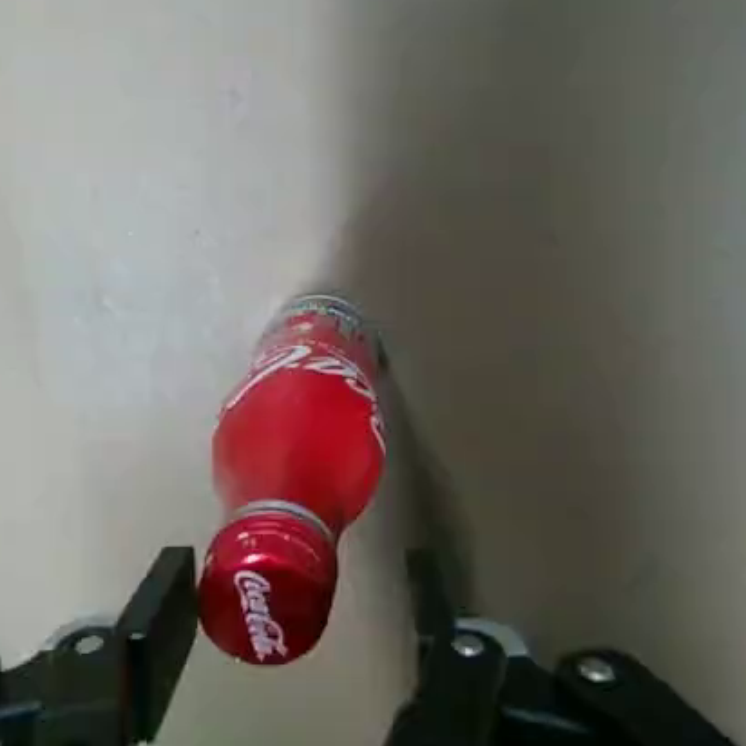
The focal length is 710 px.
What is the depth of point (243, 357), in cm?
31.9
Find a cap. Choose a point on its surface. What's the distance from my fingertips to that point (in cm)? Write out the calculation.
Where the fingertips would meet: at (300, 583), depth ~ 15.6 cm
Cap: at (272, 564), depth ~ 14.4 cm
Ahead = object depth - fingertip depth = 14.4 - 15.6 = -1.2 cm
Right of the fingertips ~ -0.5 cm
Down from the fingertips ~ -0.8 cm
Straight-line distance = sqrt(ahead**2 + right**2 + down**2) = sqrt((-1.2)**2 + (-0.5)**2 + (-0.8)**2) = 1.5 cm
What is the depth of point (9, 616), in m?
0.366
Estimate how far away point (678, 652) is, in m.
0.352
